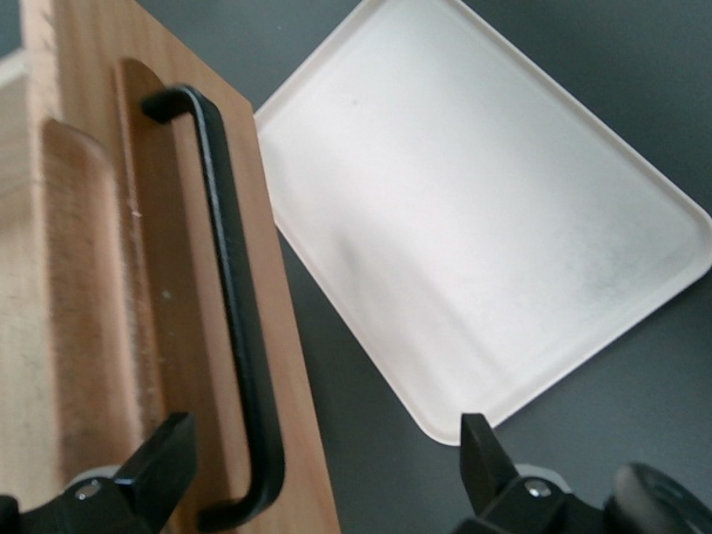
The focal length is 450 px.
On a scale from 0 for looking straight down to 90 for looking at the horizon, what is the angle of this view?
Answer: 22 degrees
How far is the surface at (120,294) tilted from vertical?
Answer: 58 degrees
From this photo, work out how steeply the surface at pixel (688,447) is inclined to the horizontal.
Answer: 0 degrees
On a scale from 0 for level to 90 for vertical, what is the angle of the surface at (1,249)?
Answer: 3 degrees
